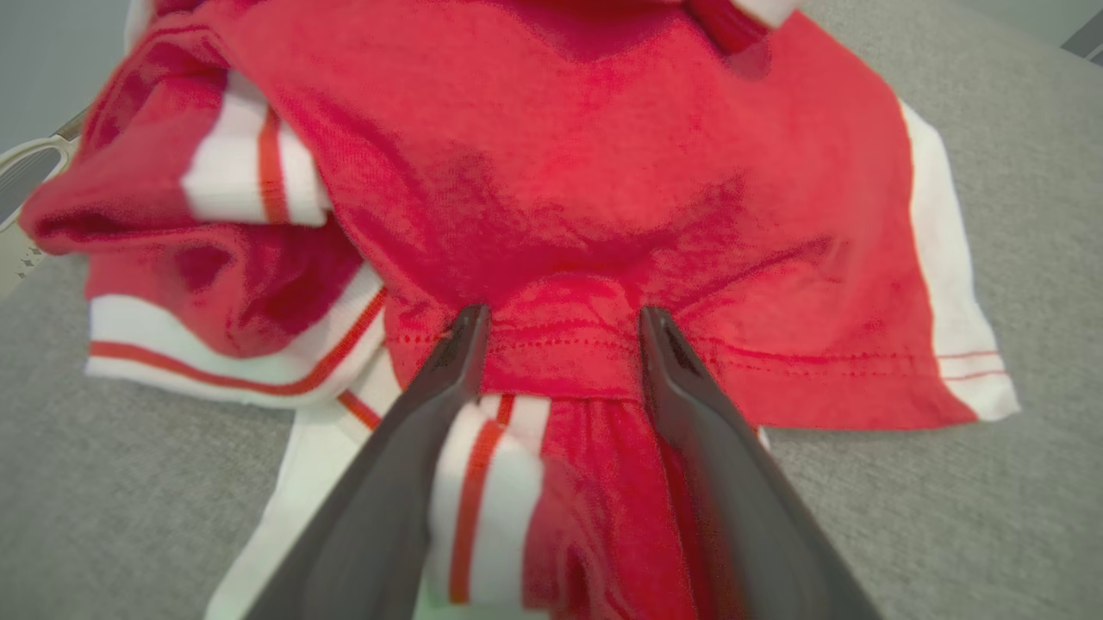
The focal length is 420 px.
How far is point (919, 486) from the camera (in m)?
0.097
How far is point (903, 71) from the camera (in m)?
0.163
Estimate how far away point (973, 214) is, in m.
0.131
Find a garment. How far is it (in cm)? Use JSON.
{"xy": [526, 158], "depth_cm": 8.7}
